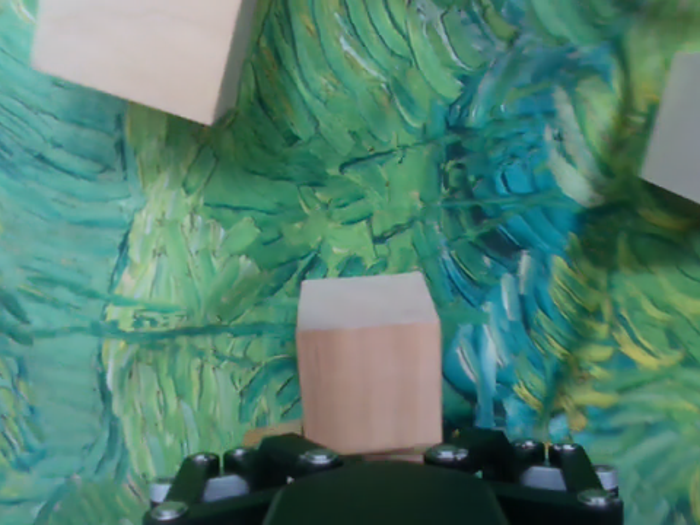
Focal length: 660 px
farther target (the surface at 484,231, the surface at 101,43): surface at 484,231
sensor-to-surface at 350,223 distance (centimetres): 30.6
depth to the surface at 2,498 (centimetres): 34.9
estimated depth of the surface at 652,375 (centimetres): 34.5
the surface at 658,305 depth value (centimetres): 33.1
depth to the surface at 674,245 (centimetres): 31.8
